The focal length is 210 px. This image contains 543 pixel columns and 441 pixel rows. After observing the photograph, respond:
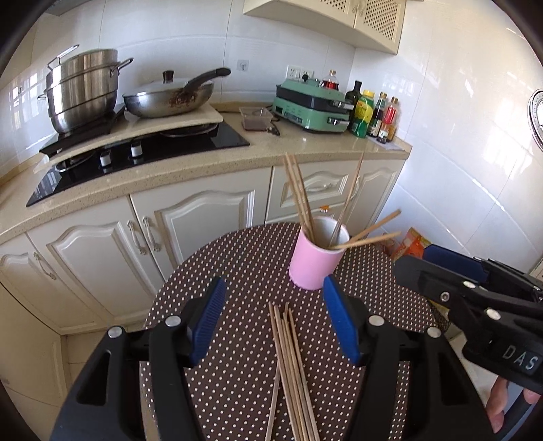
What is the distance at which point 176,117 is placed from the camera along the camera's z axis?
1.683 ft

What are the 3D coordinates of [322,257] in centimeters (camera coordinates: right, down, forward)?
(7.3, 4.5, 30.0)

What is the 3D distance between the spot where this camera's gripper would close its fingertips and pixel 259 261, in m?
0.272

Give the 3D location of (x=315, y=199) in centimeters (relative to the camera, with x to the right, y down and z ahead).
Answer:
(16.2, -10.4, 78.6)

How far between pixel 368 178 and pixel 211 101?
82.5 centimetres

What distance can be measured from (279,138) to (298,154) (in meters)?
0.119

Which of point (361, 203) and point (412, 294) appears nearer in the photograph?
point (412, 294)

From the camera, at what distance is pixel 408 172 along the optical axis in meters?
0.927

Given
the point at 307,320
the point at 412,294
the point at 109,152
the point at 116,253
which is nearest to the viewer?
the point at 307,320

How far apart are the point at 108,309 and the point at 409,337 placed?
3.325ft

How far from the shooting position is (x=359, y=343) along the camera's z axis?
0.219 ft

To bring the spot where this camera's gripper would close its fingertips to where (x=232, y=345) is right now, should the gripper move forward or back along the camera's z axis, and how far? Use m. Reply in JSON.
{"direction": "forward", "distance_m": 0.143}

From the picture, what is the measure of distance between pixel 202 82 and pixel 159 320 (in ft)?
1.641

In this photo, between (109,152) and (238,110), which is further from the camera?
(238,110)

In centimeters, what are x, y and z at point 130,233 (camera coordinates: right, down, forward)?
(-40.3, 1.8, 49.3)

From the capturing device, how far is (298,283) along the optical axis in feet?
1.196

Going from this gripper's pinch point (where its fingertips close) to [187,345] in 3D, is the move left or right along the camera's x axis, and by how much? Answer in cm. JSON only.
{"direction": "left", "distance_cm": 3.3}

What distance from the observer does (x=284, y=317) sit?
0.313 meters

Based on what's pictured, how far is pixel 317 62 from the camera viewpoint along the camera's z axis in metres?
0.898

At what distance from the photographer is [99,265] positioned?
496 millimetres

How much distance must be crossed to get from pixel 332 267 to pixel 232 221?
1.353 ft

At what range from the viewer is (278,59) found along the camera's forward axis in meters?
0.817

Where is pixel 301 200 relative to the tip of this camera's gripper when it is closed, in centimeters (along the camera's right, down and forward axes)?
(4.3, -7.5, 18.7)

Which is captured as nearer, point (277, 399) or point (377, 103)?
point (277, 399)

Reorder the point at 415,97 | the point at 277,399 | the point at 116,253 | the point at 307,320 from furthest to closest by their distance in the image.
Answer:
the point at 415,97
the point at 116,253
the point at 307,320
the point at 277,399

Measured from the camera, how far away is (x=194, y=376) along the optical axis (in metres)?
0.226

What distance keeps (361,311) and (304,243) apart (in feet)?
0.739
